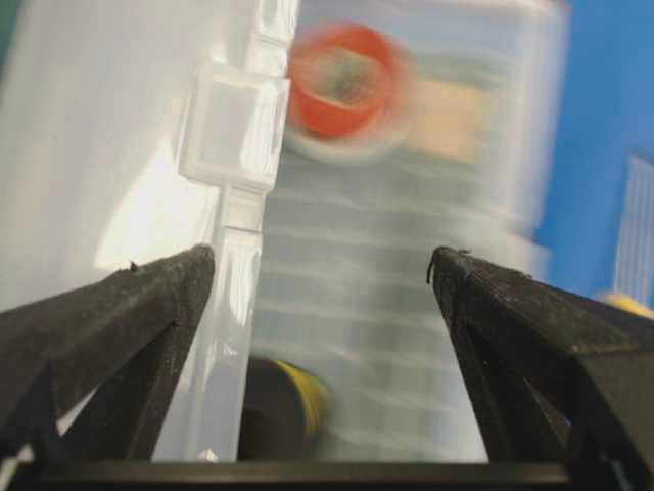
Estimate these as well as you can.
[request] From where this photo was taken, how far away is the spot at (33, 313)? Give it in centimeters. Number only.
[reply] 11.0
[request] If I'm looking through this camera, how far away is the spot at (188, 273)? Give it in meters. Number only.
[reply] 0.148
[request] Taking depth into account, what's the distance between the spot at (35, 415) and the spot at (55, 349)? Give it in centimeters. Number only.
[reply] 1.0
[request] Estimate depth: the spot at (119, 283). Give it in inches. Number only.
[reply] 5.1
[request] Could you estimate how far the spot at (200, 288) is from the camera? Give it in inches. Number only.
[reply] 6.3
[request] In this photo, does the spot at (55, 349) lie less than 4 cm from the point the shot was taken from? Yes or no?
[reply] No
